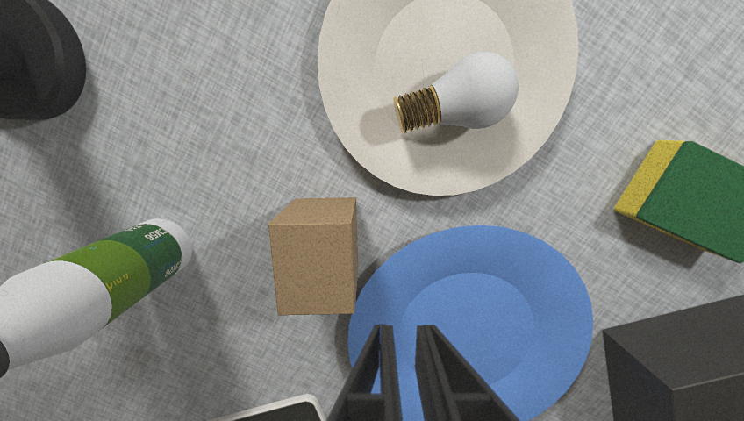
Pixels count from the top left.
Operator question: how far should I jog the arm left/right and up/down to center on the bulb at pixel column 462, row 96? 0.046 m right, then 0.078 m up
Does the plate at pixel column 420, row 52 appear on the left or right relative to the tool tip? Right
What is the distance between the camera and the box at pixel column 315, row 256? 0.193 m
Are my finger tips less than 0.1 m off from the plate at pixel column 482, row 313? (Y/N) N
